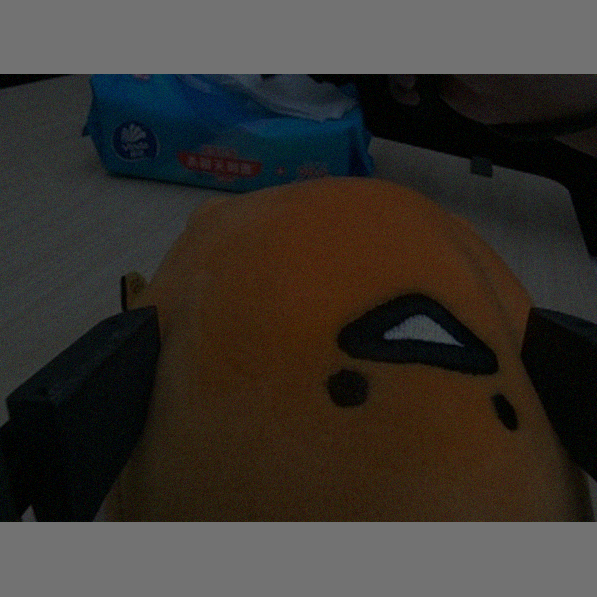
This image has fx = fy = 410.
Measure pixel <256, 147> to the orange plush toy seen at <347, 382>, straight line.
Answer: About 24.4 cm.
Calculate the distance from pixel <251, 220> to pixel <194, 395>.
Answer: ~4.3 cm
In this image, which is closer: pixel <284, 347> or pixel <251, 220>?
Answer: Pixel <284, 347> is closer.
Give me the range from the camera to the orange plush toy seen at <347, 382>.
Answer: 7.3 cm, roughly.
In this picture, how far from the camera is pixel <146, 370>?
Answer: Its depth is about 8.1 cm.
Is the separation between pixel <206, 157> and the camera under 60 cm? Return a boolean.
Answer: true
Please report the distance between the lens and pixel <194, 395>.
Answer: 7.6 cm, roughly.
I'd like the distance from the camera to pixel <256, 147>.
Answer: It's about 28.2 cm away.
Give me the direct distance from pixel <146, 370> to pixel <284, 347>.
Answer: The distance is about 2.9 cm.
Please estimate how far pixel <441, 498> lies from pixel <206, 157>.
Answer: Roughly 27.7 cm.
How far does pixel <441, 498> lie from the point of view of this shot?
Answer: Its depth is about 6.3 cm.
